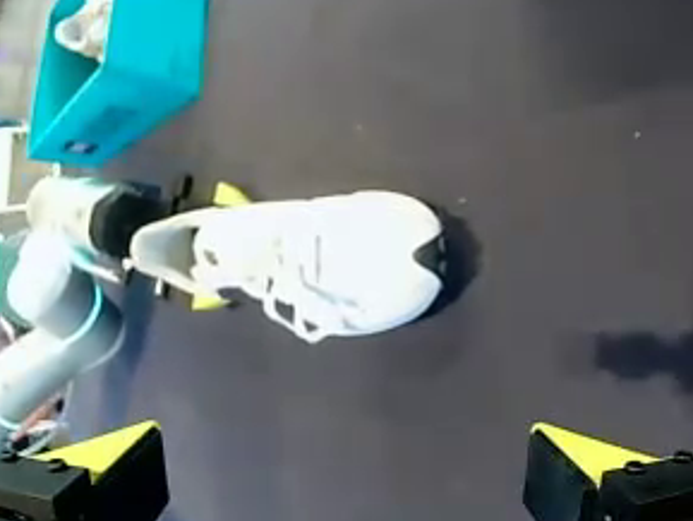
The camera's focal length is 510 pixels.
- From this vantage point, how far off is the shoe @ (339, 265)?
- 34.1 cm
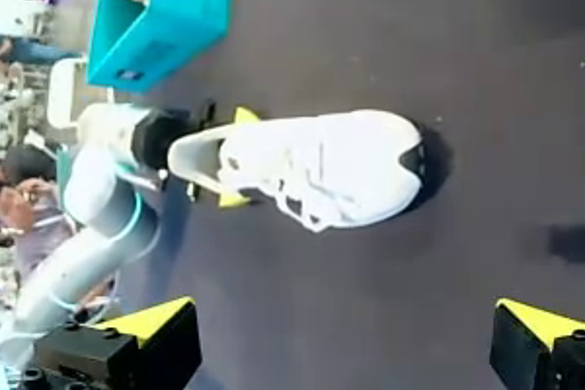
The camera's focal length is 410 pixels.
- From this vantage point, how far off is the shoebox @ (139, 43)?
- 58.7 cm
